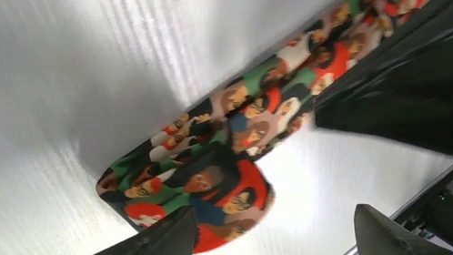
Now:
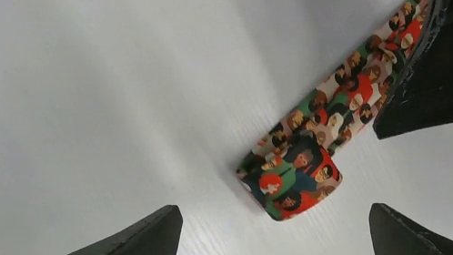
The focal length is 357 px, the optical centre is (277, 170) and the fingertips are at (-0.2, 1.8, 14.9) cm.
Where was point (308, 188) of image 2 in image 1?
[212, 220]
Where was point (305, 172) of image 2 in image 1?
[207, 199]
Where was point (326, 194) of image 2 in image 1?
[240, 232]
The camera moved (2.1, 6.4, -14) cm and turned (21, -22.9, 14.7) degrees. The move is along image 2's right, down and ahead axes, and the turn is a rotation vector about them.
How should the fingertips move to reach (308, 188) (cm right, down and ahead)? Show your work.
Match in image 1: (212, 220)
Lens distortion: small
With the camera's turn undone = (212, 220) rotated by (-21, 22.9, -14.7) degrees = (394, 368)
Disparity in y = 368 - 188 = 180 px
Pixels from centre = 368 - 170 = 198 px
Depth = (focal length × move down - pixels from centre × move ahead) / disparity = (357 × 6.4 - 198 × (-14)) / 180 = (2284.8 - (-2772)) / 180 = 5056.8 / 180 = 28.1 cm
Right of the camera = (x - centre x) × depth / focal length = (308 - 277) × 28.1 / 357 = 2.4 cm
Down from the camera = (y - centre y) × depth / focal length = (188 - 170) × 28.1 / 357 = 1.4 cm
From the fingertips = (right, down, depth) - fingertips = (2.4, 1.4, 28.1) - (-0.2, 1.8, 14.9) = (2.6, -0.4, 13.2) cm
Is that point where the fingertips would close? no
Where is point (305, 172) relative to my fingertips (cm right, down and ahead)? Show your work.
Match in image 1: (207, 199)
Lens distortion: small
With the camera's turn undone = (207, 199) rotated by (-21, 22.9, -14.7) degrees = (382, 342)
Disparity in y = 342 - 172 = 170 px
Pixels from centre = 342 - 170 = 172 px
Depth = (focal length × move down - pixels from centre × move ahead) / disparity = (357 × 6.4 - 172 × (-14)) / 170 = (2284.8 - (-2408)) / 170 = 4692.8 / 170 = 27.6 cm
Right of the camera = (x - centre x) × depth / focal length = (305 - 277) × 27.6 / 357 = 2.2 cm
Down from the camera = (y - centre y) × depth / focal length = (172 - 170) × 27.6 / 357 = 0.2 cm
From the fingertips = (right, down, depth) - fingertips = (2.2, 0.2, 27.6) - (-0.2, 1.8, 14.9) = (2.4, -1.6, 12.7) cm
Is that point where the fingertips would close? no
